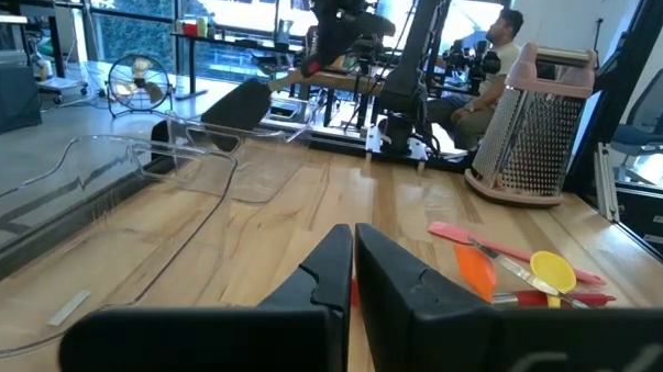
Lining up with the yellow spoon at (552, 268) — what's the left/right and up/down move for the gripper? No need to be exact. -> right: 24 cm, down: 17 cm
Looking down the gripper's axis, how far ahead of the tips is the yellow spoon at (552, 268)? No need to be exact. -> 23 cm
